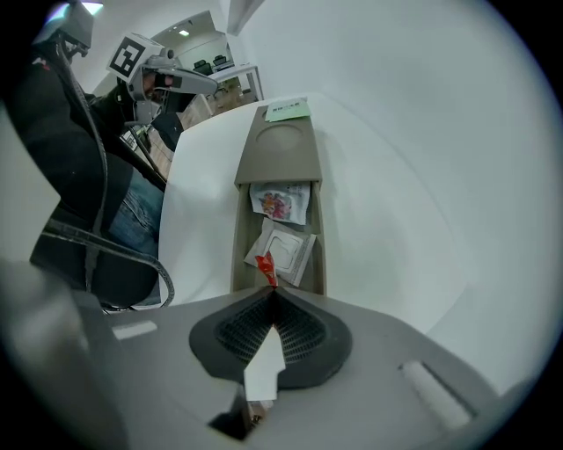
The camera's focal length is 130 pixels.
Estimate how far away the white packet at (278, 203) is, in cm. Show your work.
Physical size ≈ 8.2 cm
Edge pixels: (252, 203), (308, 203)
Apparent size = 308 - 252 = 56 px
Distance from the camera = focal length · physical size / apparent size = 130 · 8.2 / 56 = 19.0 cm
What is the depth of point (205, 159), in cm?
31.2
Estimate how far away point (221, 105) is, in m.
2.258
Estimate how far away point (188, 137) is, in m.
0.386
